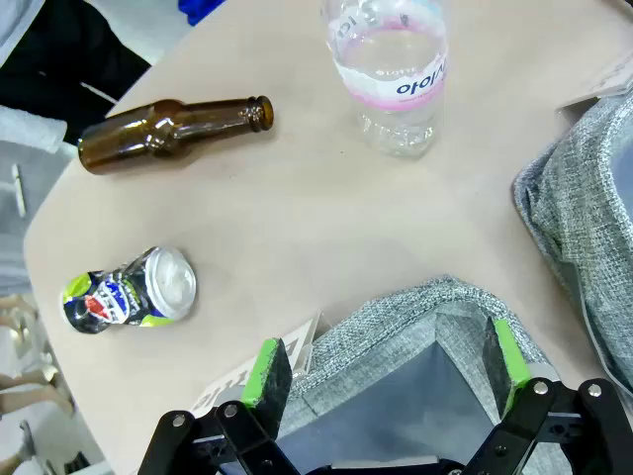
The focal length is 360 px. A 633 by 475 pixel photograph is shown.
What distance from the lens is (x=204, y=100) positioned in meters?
0.278

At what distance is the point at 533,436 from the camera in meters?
0.065

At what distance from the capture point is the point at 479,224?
0.746 ft

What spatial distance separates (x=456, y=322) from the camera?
8.53 inches

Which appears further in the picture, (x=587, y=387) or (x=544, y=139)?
(x=544, y=139)

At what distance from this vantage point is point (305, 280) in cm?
24.7

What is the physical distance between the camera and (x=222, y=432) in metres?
0.088

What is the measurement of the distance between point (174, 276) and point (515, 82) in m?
0.301

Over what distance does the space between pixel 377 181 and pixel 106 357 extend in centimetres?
27.7

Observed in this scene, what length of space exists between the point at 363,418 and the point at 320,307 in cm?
8.4

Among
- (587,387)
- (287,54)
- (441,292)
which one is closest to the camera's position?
(587,387)

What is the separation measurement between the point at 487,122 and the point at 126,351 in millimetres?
345

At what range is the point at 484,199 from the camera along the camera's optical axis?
228 mm

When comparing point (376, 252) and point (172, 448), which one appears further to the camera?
point (376, 252)

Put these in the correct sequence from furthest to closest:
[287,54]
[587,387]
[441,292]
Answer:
[287,54] → [441,292] → [587,387]

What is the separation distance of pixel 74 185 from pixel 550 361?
44.1 centimetres

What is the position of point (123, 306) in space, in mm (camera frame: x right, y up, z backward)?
(-150, -49, -247)

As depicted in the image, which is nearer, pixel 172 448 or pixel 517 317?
pixel 172 448

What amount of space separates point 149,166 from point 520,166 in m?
0.297

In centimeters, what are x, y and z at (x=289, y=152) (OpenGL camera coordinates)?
(-2.0, 6.6, -25.8)

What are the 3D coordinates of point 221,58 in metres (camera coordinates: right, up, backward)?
(-0.084, 0.162, -0.280)

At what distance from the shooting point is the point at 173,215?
0.893 ft

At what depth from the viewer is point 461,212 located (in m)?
0.231
